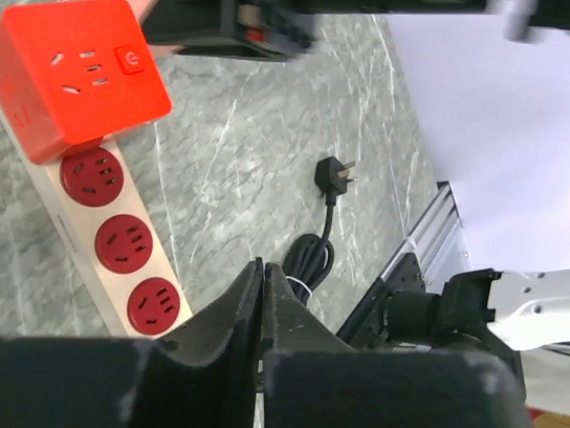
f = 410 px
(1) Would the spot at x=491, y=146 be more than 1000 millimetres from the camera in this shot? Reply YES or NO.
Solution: NO
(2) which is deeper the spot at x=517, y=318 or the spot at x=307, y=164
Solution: The spot at x=307, y=164
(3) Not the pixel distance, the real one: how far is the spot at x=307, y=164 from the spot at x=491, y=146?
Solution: 359 millimetres
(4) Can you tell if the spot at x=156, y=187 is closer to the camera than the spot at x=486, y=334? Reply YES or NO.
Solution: YES
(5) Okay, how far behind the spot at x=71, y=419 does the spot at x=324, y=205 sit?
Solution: 418 millimetres
